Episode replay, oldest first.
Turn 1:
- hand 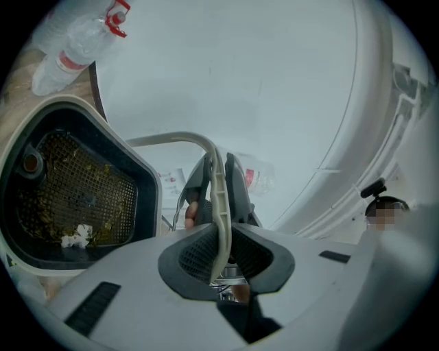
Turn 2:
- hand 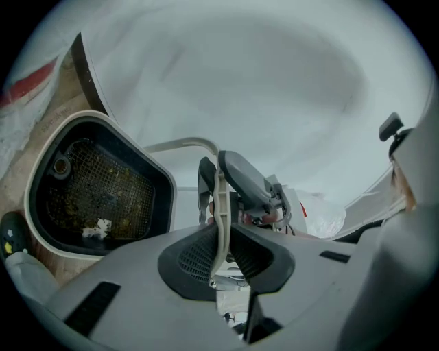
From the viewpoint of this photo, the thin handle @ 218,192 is 112mm away.
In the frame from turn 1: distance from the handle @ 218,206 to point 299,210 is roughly 2183mm
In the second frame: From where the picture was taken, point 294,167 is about 405mm away.
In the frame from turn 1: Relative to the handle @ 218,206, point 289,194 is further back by 1193mm.
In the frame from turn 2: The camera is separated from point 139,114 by 257mm.
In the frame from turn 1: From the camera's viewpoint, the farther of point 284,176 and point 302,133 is point 284,176.
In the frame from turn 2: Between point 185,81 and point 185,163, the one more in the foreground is point 185,81.
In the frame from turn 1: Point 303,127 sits 687mm from the camera.
